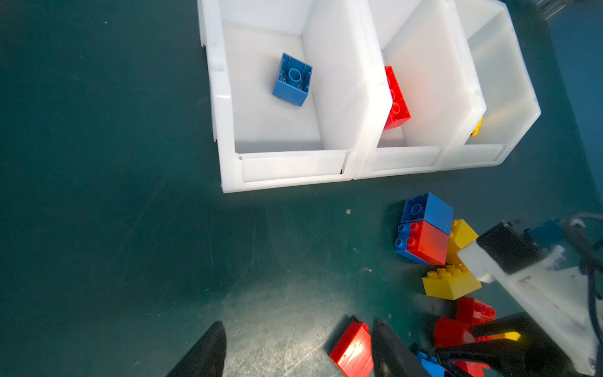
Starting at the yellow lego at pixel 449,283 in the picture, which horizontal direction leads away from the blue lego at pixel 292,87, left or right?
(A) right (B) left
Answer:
(A) right
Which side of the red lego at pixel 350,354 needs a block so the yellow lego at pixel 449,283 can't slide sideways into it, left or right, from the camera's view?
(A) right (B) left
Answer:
(A) right
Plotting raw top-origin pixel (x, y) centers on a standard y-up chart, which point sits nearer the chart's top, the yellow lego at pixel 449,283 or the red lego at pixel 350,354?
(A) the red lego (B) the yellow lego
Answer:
(A) the red lego
